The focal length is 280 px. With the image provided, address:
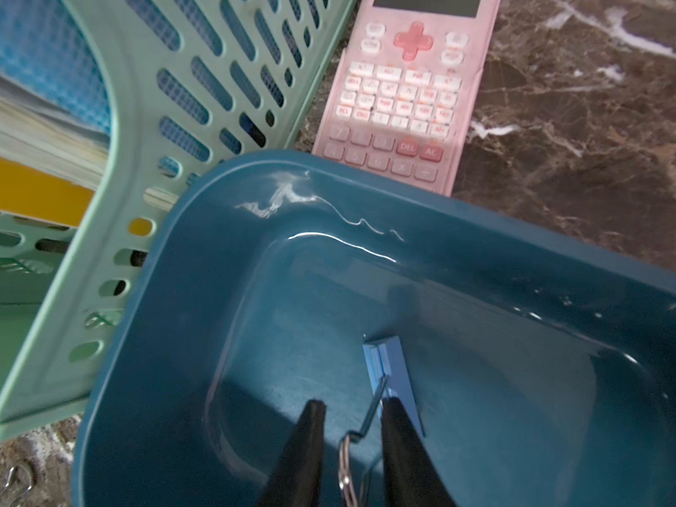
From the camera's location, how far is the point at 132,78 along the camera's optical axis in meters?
0.091

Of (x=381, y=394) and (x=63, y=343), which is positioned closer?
(x=63, y=343)

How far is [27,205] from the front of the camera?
107 mm

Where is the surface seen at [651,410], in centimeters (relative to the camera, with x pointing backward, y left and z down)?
(-12.6, -14.6, 6.8)

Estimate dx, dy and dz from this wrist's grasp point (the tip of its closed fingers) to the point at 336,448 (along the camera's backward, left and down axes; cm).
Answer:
(-5.6, 0.5, 4.6)

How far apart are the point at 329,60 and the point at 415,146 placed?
0.084m

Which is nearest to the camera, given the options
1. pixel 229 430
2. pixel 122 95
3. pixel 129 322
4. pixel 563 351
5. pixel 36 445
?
pixel 122 95

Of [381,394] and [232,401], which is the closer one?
[381,394]

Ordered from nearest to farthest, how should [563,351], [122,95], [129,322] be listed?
1. [122,95]
2. [129,322]
3. [563,351]

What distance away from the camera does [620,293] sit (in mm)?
96

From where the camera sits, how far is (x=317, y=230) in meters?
0.168

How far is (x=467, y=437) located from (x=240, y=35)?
201mm

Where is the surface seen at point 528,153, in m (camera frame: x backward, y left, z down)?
(-0.153, -0.106, -0.052)

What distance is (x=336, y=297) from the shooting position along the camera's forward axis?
0.529 feet

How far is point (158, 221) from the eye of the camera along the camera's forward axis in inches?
4.74

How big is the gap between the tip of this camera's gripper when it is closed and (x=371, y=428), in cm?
6.5

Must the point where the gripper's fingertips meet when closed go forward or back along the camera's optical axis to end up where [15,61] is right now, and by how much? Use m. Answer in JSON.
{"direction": "back", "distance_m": 0.026}

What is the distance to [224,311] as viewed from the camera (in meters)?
0.162

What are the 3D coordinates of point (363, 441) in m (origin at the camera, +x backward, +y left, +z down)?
(-0.149, -0.014, 0.092)

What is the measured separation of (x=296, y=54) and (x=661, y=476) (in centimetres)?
26.0

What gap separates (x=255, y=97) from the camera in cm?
14.3

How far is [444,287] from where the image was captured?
0.152 metres

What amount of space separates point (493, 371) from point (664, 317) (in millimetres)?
68

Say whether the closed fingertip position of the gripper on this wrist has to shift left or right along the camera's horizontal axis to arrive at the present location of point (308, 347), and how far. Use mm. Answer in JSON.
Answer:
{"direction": "left", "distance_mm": 20}

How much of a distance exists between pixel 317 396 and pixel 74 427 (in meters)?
0.166

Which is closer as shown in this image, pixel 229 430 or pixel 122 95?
pixel 122 95

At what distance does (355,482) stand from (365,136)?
17.2cm
